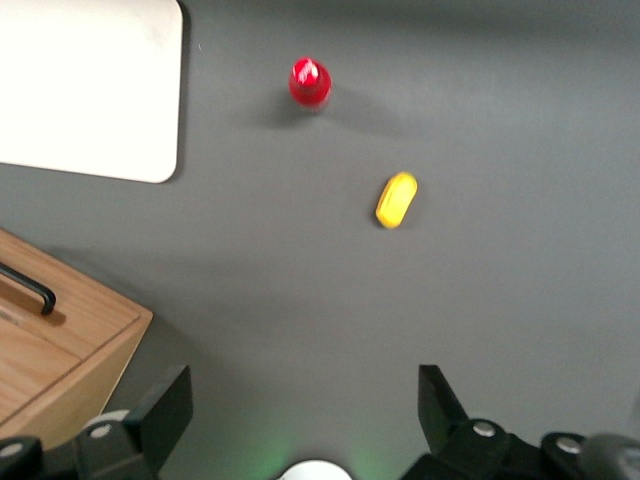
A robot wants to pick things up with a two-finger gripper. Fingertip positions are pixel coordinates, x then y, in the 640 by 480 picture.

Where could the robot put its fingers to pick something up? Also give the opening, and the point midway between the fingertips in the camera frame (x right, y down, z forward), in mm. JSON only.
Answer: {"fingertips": [[376, 190], [410, 206]], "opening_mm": 56, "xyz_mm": [102, -62, 574]}

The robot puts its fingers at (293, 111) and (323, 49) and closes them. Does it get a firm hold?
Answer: Yes

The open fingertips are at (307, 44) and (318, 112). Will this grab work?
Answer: Yes

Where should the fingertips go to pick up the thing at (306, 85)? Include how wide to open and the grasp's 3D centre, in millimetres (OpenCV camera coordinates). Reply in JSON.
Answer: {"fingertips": [[283, 92], [332, 77]], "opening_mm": 55, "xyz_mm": [-18, -166, 412]}

